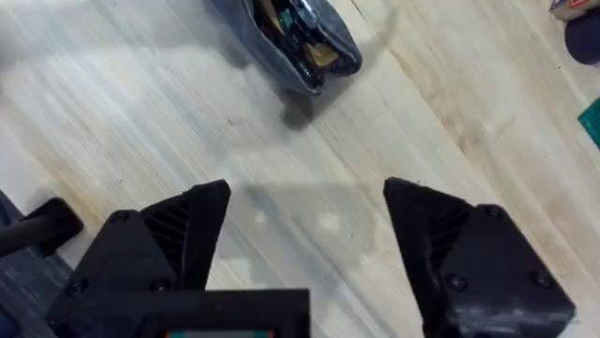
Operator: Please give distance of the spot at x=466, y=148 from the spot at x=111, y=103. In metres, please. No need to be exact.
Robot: Best guess: 0.44 metres.
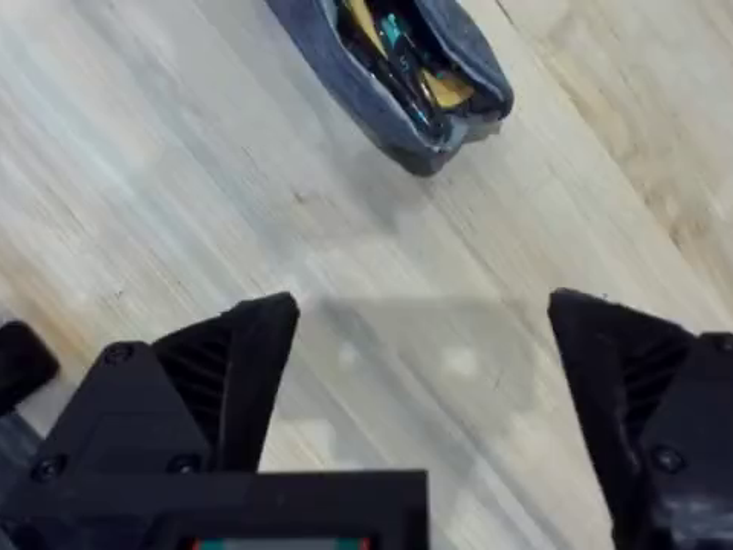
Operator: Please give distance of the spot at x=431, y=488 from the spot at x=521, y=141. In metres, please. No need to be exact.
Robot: Best guess: 0.27 metres.
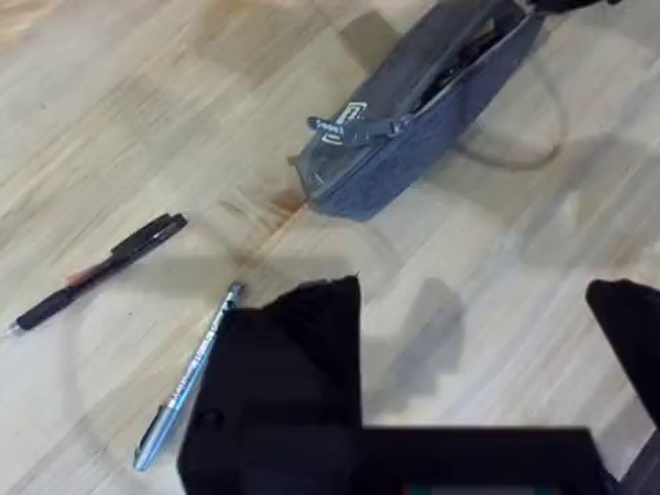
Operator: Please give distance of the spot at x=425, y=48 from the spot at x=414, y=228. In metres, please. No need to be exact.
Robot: Best guess: 0.14 metres.
